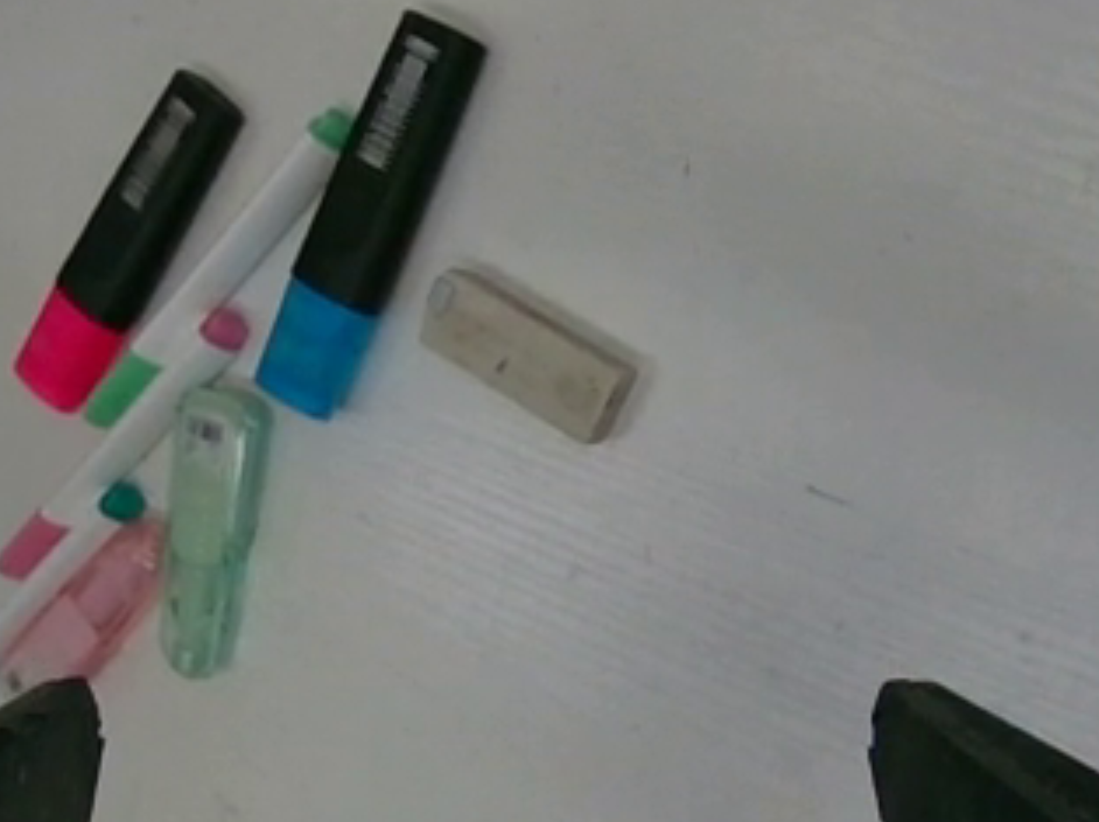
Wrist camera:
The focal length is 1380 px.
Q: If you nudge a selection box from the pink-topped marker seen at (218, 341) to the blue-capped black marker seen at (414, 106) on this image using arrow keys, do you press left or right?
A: Right.
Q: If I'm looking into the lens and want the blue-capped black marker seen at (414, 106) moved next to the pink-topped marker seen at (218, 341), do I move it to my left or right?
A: Right.
